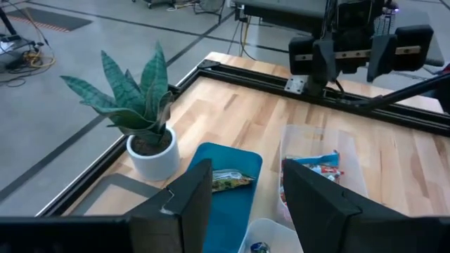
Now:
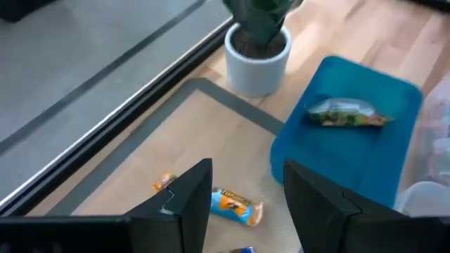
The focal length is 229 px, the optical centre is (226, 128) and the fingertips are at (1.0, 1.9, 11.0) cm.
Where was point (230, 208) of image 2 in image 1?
out of view
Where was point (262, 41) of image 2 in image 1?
[154, 141]
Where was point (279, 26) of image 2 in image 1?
[161, 131]
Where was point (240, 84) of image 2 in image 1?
[146, 174]
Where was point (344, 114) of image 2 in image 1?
[222, 181]
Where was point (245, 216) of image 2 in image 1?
out of view
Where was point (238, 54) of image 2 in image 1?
[137, 154]
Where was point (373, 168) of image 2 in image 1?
[245, 216]
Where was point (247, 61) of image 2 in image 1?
[145, 157]
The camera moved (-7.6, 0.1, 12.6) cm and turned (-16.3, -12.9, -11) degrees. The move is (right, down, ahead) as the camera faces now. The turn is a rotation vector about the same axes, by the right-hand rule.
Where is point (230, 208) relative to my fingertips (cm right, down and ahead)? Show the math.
Same point in image 1: out of view, so can't triangulate
Estimated depth ≈ 25.9 cm
Right of the camera = (x − centre x) × depth ÷ focal length = (230 − 226) × 25.9 ÷ 229 = 0.5 cm
Down from the camera = (y − centre y) × depth ÷ focal length = (208 − 128) × 25.9 ÷ 229 = 9.0 cm
Offset = (right, down, depth) − fingertips = (0.5, 9.0, 25.9) − (1.0, 1.9, 11.0) = (-0.5, 7.1, 14.9) cm
Between the fingers? no
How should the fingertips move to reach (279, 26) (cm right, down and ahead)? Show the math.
Same point in image 1: (161, 131)
Lens distortion: small
Without the rotation = (161, 131) rotated by (16.3, 12.9, 11) degrees = (220, 58)
Disparity in x = 220 − 279 = -59 px
Pixels from centre = 220 − 226 = -6 px
Depth = (focal length × move right − pixels from centre × move ahead) ÷ disparity = (229 × (-7.6) − (-6) × 12.6) ÷ (-59) = (-1740.4 − (-75.6)) ÷ (-59) = -1664.8 ÷ (-59) = 28.2 cm
Right of the camera ≈ 6.5 cm
Down from the camera ≈ -12.7 cm
Offset = (right, down, depth) − fingertips = (6.5, -12.7, 28.2) − (1.0, 1.9, 11.0) = (5.5, -14.6, 17.2) cm
Between the fingers? no
